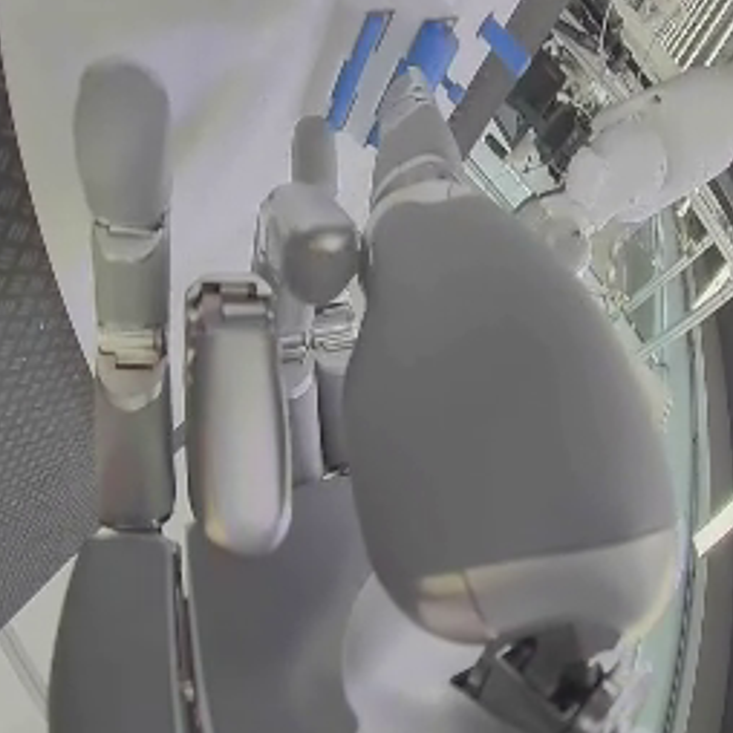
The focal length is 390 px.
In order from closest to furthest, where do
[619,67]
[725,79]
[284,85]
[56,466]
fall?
[284,85]
[56,466]
[725,79]
[619,67]

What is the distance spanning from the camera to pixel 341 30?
0.12m

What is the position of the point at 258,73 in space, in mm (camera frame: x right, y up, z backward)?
(-37, 75, -109)

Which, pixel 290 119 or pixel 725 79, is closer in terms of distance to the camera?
pixel 290 119

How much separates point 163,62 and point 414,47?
112 millimetres

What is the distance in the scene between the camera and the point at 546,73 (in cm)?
146.6

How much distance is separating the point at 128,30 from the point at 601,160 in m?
0.41

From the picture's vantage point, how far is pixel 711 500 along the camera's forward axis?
1.56 meters

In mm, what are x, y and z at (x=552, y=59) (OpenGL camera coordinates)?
(885, 1109, -1428)

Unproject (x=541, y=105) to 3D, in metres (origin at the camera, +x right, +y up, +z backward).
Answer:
(0.839, 0.955, -1.534)

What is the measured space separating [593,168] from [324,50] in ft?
1.09

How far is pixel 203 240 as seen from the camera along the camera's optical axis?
15.9 centimetres

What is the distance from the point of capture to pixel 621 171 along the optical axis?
320 mm

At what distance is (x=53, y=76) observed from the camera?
5.7 cm

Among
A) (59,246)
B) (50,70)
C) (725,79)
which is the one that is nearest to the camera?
(50,70)

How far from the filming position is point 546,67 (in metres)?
1.45

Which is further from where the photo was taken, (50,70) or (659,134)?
(659,134)

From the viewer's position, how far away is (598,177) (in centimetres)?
33.3

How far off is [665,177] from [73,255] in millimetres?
470

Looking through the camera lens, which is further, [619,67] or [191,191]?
[619,67]

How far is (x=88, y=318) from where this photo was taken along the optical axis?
0.416 ft

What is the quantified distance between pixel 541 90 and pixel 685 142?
5.160 ft
